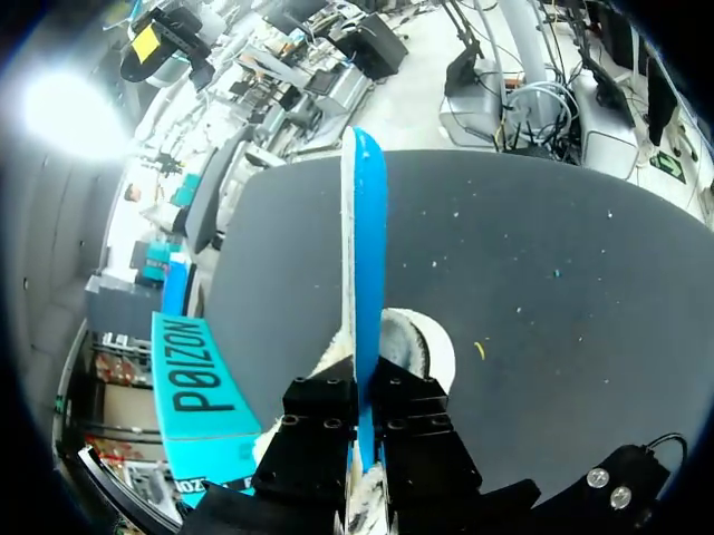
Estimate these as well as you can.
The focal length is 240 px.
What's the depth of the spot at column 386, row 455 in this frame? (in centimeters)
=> Approximately 5.1cm.
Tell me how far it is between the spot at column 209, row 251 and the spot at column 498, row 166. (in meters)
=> Approximately 1.354m.
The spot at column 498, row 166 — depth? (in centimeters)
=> Approximately 15.4cm.
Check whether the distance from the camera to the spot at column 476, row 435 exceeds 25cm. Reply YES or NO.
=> NO.
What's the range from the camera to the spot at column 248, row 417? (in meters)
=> Approximately 0.283m.
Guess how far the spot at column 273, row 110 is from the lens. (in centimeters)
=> Approximately 223.0cm.
